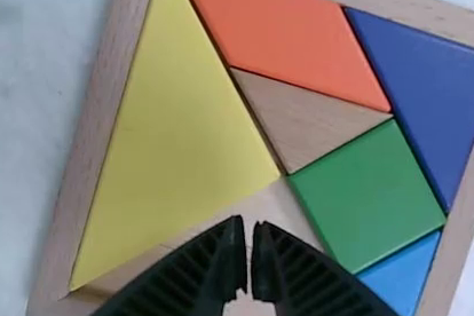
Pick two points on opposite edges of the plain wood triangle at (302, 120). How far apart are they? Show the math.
Real span ≈ 2.4 cm
Edges: (288, 168), (311, 91)
Apparent span = √((311 - 288)² + (168 - 91)²) = 80 px
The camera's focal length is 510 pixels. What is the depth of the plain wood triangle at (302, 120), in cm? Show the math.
Distance from the camera = focal length × real span / apparent span = 510 × 2.4 / 80 = 15.3 cm
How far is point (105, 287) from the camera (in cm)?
15.7
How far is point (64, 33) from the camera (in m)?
0.16
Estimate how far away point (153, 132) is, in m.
0.15
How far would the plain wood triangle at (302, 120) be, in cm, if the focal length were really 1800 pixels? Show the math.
Distance from the camera = focal length × real span / apparent span = 1800 × 2.4 / 80 = 54.0 cm
